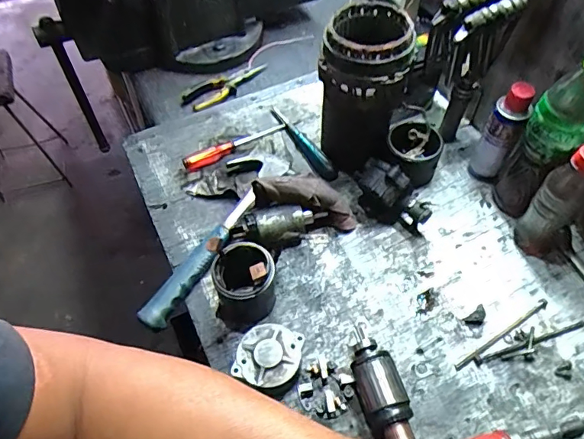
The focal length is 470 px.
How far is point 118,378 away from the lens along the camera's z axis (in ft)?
1.064

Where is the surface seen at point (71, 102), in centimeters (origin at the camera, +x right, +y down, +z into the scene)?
(-96.2, -51.1, 205.3)

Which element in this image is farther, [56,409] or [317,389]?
[317,389]

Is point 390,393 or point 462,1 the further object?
point 462,1

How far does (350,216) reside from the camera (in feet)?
2.330

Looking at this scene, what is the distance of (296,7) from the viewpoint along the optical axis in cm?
104.5

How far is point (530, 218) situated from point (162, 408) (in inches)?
22.44

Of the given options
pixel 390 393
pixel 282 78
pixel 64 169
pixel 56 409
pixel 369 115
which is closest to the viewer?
pixel 56 409

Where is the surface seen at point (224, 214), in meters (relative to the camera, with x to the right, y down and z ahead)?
(-0.104, -0.008, 0.730)

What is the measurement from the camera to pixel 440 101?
0.894 m

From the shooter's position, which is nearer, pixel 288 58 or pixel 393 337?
pixel 393 337

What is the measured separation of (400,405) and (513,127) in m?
0.421

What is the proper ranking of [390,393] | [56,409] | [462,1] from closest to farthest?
[56,409] < [390,393] < [462,1]

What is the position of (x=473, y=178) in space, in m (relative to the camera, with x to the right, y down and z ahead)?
(0.302, -0.068, 0.784)

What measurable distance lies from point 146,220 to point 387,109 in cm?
135.0

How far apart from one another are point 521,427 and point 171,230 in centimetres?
54.0

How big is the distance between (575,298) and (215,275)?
499 millimetres

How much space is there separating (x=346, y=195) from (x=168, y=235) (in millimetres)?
287

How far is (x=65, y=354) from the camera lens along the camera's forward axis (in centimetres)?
32.0

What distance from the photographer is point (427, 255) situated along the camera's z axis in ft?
2.303

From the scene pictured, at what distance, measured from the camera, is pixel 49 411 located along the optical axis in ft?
0.959

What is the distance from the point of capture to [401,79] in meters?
0.637

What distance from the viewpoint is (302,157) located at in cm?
80.6
